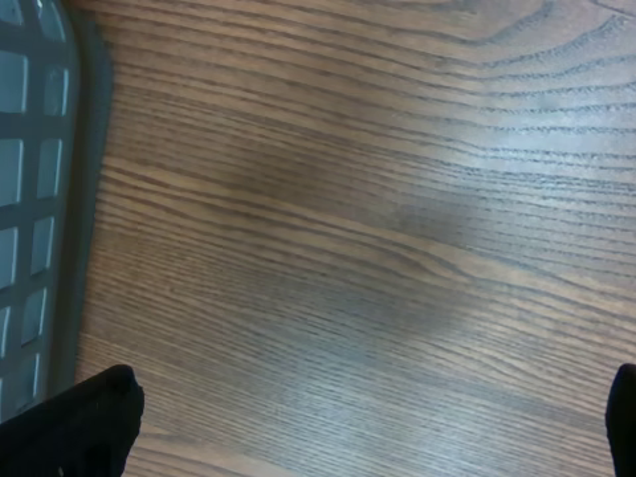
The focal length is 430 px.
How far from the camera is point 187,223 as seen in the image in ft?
0.81

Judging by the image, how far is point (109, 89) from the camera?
0.788 feet

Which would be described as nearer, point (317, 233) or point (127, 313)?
point (317, 233)

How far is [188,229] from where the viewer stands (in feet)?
0.81

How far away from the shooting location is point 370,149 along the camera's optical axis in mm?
218

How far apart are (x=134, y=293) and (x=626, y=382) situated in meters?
0.25

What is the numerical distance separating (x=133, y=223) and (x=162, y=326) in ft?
0.21

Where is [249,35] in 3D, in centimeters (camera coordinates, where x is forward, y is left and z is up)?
(22.0, 3.4, 10.3)

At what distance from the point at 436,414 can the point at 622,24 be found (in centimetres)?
21.6

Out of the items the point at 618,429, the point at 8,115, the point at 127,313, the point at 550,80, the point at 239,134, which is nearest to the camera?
the point at 618,429

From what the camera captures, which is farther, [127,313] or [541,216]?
[127,313]

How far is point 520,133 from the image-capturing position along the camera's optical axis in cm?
20.1

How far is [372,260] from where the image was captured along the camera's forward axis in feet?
0.75

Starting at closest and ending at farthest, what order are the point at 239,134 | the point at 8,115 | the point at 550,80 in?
1. the point at 8,115
2. the point at 550,80
3. the point at 239,134

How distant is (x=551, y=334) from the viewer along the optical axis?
0.22 metres

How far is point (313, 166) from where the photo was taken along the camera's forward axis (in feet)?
0.74

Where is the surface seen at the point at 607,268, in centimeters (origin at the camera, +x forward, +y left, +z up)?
(20.3, -14.5, -1.5)

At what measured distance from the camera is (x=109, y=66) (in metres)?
0.24

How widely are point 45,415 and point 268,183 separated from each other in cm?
17.1

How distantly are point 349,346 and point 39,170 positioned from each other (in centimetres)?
17.1

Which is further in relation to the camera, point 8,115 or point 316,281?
point 316,281

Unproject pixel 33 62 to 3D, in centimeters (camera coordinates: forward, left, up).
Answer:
(17.6, 11.0, 6.8)

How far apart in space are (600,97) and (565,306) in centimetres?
10.4
